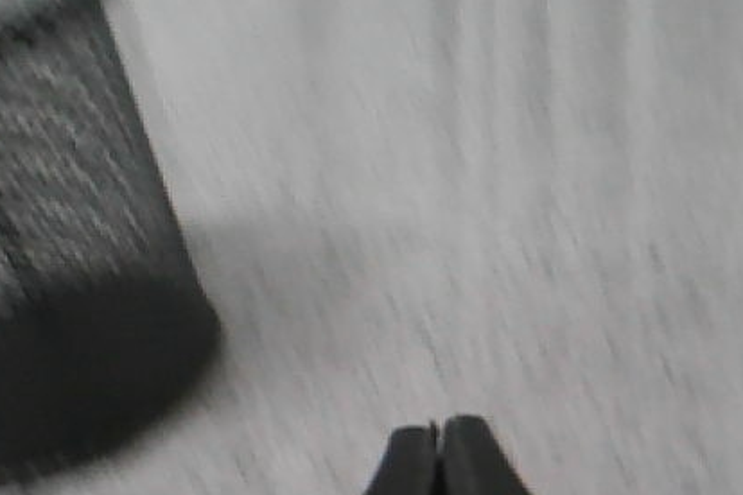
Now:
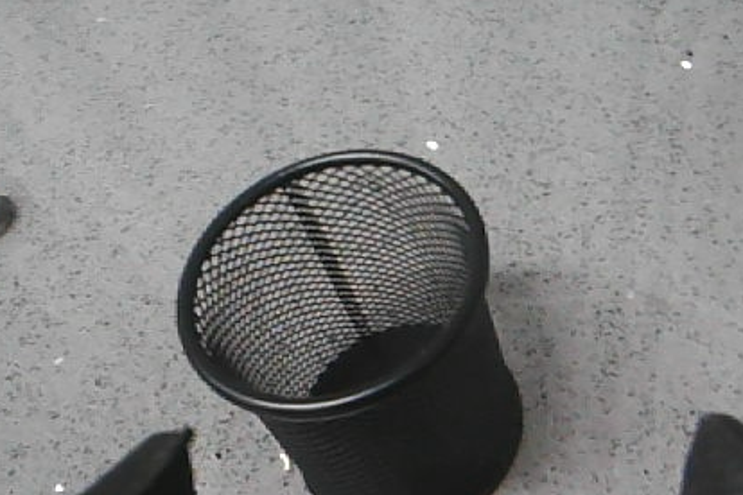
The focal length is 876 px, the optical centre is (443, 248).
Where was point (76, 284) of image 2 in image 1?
out of view
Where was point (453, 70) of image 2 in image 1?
[210, 88]
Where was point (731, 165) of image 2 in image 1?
[491, 126]
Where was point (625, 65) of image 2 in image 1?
[390, 72]
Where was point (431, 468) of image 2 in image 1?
[44, 332]
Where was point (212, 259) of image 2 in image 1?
out of view
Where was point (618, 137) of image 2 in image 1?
[376, 117]
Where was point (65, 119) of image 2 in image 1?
out of view
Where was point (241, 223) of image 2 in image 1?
out of view
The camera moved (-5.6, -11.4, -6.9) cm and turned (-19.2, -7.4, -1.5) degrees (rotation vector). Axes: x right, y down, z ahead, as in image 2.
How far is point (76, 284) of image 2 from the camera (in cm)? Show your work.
Same point in image 1: out of view, so can't triangulate
Depth ≈ 38.9 cm
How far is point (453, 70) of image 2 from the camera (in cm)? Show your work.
Same point in image 1: (210, 88)
Lens distortion: small
With the camera's turn undone = (210, 88) rotated by (19.2, 7.4, 1.5) degrees = (316, -245)
Shift in y = -245 − 70 = -315 px
Pixels from centre = -245 − 248 = -493 px
Depth = (focal length × move down − pixels from centre × move ahead) / shift = (876 × (-11.4) − (-493) × (-6.9)) / (-315) = (-9986.4 − 3401.7) / (-315) = -13388.1 / (-315) = 42.5 cm
